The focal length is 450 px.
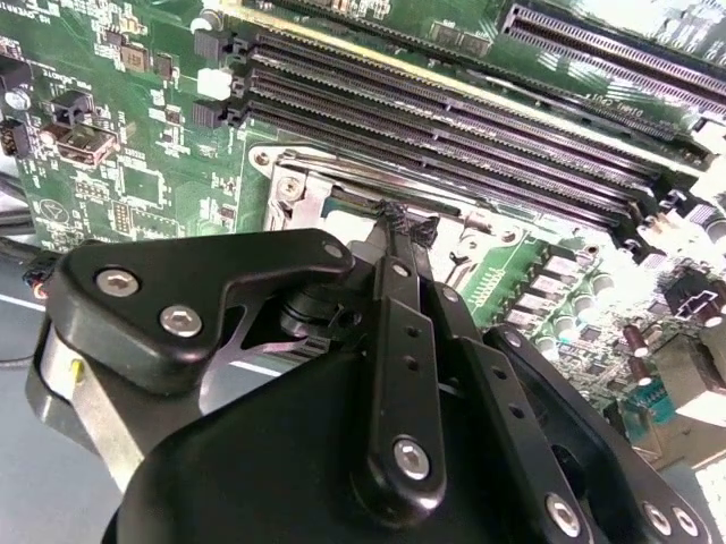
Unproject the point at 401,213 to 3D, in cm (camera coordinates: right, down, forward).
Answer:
(1.4, -2.0, 16.3)

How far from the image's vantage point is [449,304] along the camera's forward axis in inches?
4.77

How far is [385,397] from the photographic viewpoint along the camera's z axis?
0.071m

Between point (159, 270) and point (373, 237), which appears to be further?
point (373, 237)

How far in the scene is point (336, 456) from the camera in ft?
0.219

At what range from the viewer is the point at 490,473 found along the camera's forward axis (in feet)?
0.241

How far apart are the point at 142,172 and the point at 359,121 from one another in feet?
0.289

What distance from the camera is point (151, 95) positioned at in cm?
14.9

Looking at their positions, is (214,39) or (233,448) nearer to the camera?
(233,448)

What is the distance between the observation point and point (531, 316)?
0.186 meters

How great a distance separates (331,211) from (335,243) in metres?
0.047

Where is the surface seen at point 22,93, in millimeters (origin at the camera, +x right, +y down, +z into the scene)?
(-117, -61, 154)

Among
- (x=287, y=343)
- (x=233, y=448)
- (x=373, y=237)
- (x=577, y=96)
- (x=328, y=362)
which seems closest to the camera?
(x=233, y=448)

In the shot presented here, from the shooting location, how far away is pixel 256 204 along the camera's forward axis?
0.570 ft

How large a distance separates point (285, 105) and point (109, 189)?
3.39 inches

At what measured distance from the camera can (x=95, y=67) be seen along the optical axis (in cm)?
14.5

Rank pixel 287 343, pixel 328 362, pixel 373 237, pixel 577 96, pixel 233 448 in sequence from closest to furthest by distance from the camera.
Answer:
pixel 233 448 < pixel 328 362 < pixel 287 343 < pixel 577 96 < pixel 373 237

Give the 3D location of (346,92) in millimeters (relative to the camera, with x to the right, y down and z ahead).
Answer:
(-4, -55, 139)

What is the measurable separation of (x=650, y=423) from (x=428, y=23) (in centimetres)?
21.2

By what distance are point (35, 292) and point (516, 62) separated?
21.1cm

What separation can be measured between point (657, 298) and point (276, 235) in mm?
158

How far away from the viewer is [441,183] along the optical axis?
158 millimetres

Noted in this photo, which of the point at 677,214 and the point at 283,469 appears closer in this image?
the point at 283,469
